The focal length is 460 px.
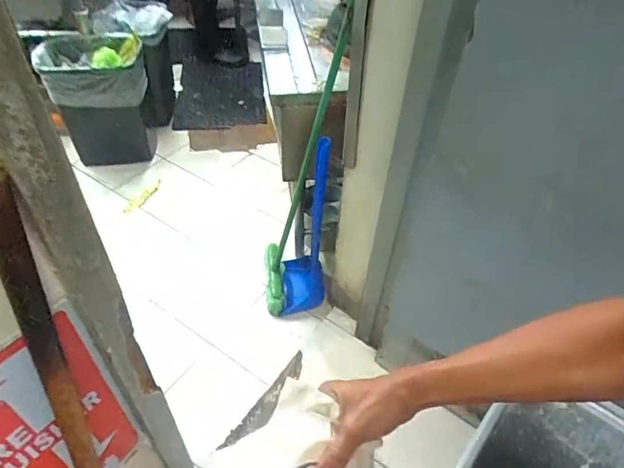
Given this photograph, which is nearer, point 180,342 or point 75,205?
point 75,205

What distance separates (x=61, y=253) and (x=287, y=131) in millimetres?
1040

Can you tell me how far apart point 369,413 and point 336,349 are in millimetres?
1078

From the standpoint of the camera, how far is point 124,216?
72.49 inches

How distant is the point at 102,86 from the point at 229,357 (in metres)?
1.130

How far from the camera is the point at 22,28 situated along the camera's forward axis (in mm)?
1899

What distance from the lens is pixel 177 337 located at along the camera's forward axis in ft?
4.957

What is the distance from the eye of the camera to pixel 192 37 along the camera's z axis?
8.176 ft

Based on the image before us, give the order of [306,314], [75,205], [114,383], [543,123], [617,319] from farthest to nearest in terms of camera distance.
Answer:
[306,314], [543,123], [114,383], [617,319], [75,205]

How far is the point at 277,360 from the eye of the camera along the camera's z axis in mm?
1502

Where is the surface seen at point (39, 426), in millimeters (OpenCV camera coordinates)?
(-252, 179, 427)

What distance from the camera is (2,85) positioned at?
0.801ft

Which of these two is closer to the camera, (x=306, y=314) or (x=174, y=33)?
(x=306, y=314)

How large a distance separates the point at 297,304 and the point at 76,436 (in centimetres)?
120.0

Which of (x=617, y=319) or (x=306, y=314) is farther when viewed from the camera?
(x=306, y=314)

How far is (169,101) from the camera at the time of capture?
2373mm

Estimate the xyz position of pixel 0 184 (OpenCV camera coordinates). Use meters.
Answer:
(-0.184, -0.029, 0.273)

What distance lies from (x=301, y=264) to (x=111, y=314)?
1.355m

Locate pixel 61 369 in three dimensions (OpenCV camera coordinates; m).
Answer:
(-0.211, 0.115, 0.389)

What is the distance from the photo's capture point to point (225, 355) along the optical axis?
1.503 meters

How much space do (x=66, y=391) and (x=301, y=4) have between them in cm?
154.1

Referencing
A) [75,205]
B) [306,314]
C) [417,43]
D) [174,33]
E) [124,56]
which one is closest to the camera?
[75,205]

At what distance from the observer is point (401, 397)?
477mm
